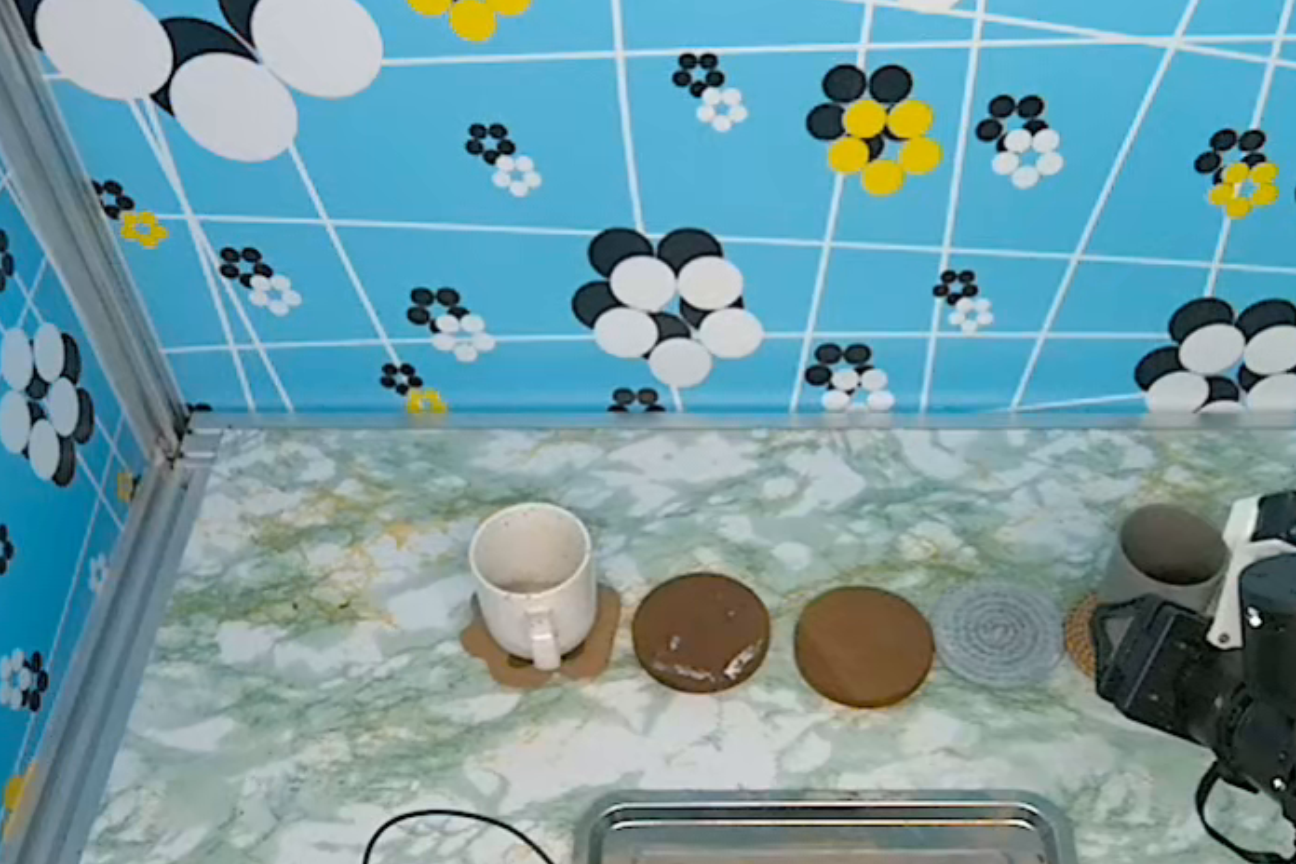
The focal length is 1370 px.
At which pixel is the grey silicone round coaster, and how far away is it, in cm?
(995, 634), 107.6 cm
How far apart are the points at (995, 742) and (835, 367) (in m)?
0.383
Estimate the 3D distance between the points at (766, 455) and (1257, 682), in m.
0.616
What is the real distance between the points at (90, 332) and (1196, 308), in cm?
93.7
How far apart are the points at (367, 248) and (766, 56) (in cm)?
37.0
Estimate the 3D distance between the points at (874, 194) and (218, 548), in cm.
61.1
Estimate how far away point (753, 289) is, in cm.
117.4
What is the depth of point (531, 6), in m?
0.978
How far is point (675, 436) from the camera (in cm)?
123.1
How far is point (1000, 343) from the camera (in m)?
1.215
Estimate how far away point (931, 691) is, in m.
1.052
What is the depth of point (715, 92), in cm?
103.2
